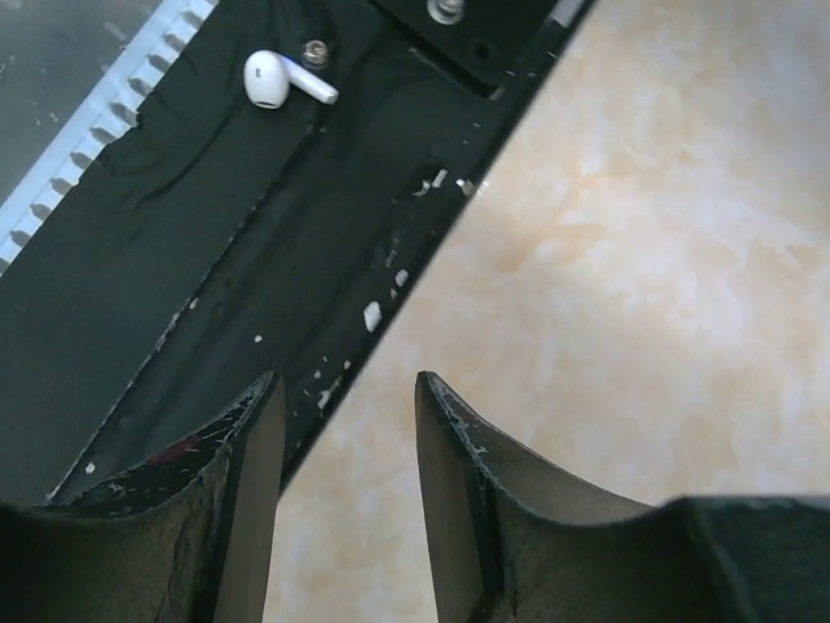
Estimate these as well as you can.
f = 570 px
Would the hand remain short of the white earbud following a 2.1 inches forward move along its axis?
Yes.

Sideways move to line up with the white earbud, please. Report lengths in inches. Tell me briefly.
Roughly 1.1 inches left.

